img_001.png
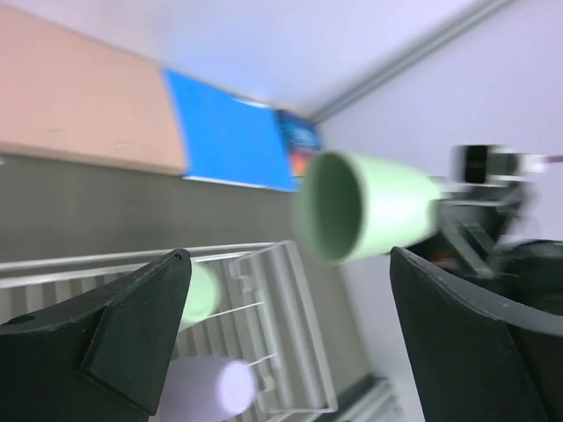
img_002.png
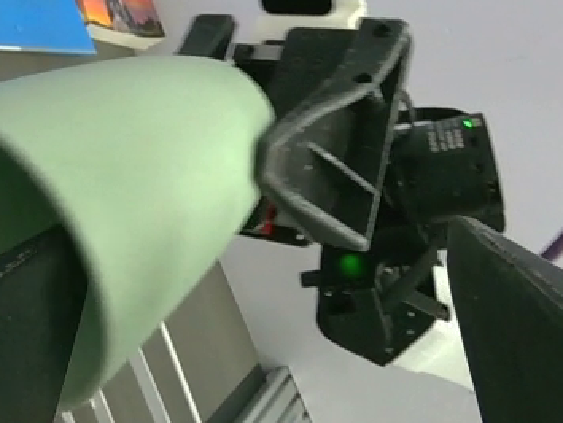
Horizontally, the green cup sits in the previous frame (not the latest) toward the right.
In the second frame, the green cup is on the left.
